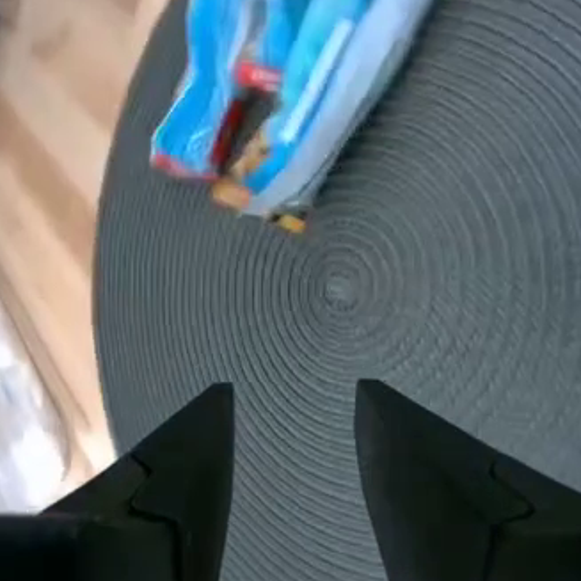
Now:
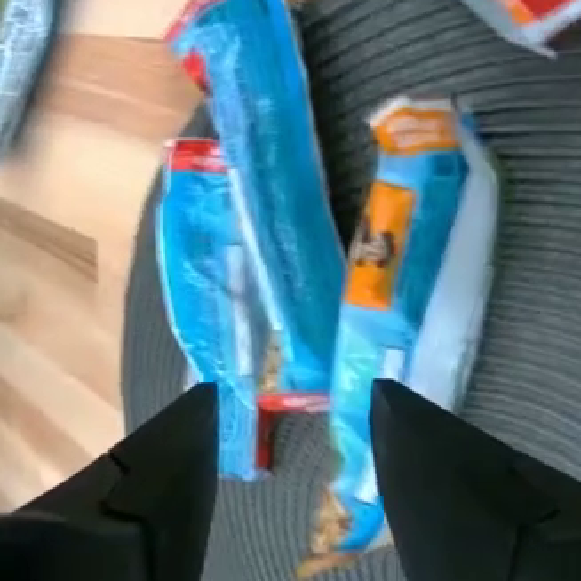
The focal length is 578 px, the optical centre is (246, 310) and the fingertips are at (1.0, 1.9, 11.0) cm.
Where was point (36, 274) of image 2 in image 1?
[82, 10]
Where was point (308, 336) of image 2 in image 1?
[289, 9]
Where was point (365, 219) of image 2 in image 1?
out of view
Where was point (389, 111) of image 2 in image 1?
out of view
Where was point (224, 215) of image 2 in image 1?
out of view
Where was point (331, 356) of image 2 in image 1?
[297, 31]
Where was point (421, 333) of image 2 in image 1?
[368, 13]
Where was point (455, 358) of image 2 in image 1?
[386, 50]
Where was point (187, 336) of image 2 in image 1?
[199, 27]
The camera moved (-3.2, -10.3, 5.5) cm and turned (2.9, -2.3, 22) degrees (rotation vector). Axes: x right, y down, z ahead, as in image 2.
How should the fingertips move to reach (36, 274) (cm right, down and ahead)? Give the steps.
Same point in image 1: (82, 10)
Lens distortion: small
Without the rotation = (82, 10) rotated by (-2.9, 2.3, -22) degrees = (18, 125)
Disparity in y = 125 − 274 = -149 px
Pixels from centre = 125 − 310 = -185 px
Depth = (focal length × move down − pixels from centre × move ahead) ÷ disparity = (578 × (-10.3) − (-185) × 5.5) ÷ (-149) = (-5953.4 − (-1017.5)) ÷ (-149) = -4935.9 ÷ (-149) = 33.1 cm
Right of the camera = (x − centre x) × depth ÷ focal length = (36 − 246) × 33.1 ÷ 578 = -12.0 cm
Down from the camera = (y − centre y) × depth ÷ focal length = (274 − 310) × 33.1 ÷ 578 = -2.1 cm
From the fingertips = (right, down, depth) − fingertips = (-12.0, -2.1, 33.1) − (1.0, 1.9, 11.0) = (-13.0, -4.0, 22.1) cm
Would the fingertips close on that exact spot? no
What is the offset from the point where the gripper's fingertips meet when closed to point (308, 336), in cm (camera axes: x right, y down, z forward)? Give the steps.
Same point in image 1: (289, 9)
Lens distortion: small
Without the rotation = (289, 9) rotated by (-2.9, 2.3, -22) degrees = (203, 46)
Disparity in y = 46 − 336 = -290 px
Pixels from centre = 46 − 310 = -264 px
Depth = (focal length × move down − pixels from centre × move ahead) ÷ disparity = (578 × (-10.3) − (-264) × 5.5) ÷ (-290) = (-5953.4 − (-1452)) ÷ (-290) = -4501.4 ÷ (-290) = 15.5 cm
Right of the camera = (x − centre x) × depth ÷ focal length = (308 − 246) × 15.5 ÷ 578 = 1.7 cm
Down from the camera = (y − centre y) × depth ÷ focal length = (336 − 310) × 15.5 ÷ 578 = 0.7 cm
From the fingertips = (right, down, depth) − fingertips = (1.7, 0.7, 15.5) − (1.0, 1.9, 11.0) = (0.7, -1.2, 4.5) cm
Would the fingertips close on that exact spot? no
